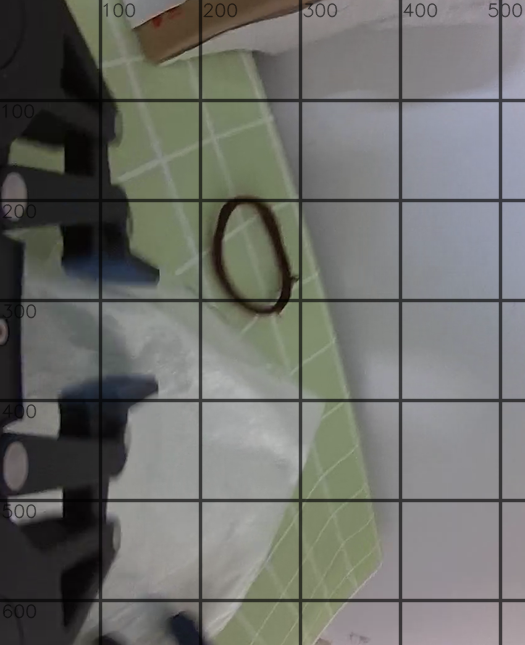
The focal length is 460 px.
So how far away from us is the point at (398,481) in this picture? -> roughly 0.348 metres
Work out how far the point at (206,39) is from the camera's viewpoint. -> roughly 0.154 metres
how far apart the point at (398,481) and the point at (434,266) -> roughly 0.190 metres
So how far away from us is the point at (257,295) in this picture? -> roughly 0.234 metres
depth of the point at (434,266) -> roughly 0.246 metres
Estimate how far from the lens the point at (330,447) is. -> roughly 0.296 metres
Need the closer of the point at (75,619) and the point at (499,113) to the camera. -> the point at (75,619)
